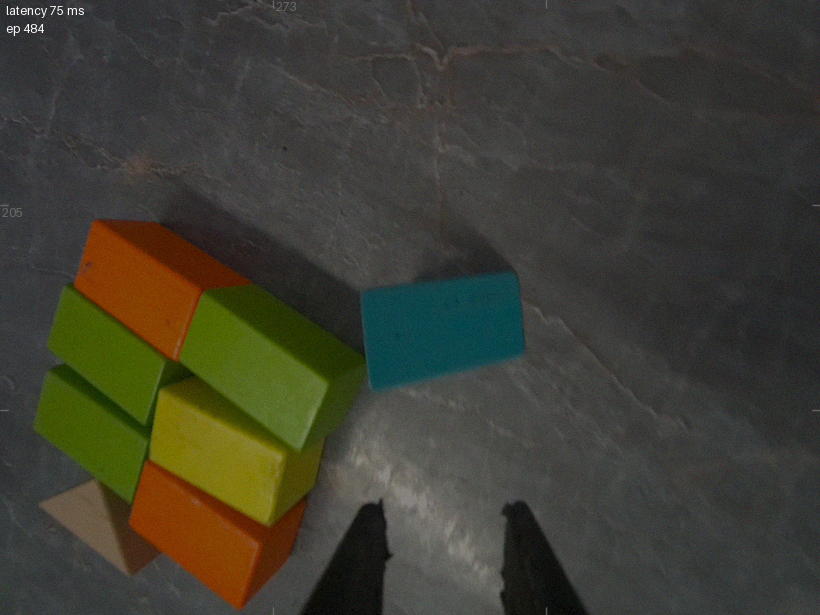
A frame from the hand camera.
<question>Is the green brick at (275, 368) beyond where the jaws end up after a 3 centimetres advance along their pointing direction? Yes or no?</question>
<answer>Yes.</answer>
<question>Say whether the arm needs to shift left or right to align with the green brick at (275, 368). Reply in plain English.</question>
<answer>I'd say left.</answer>
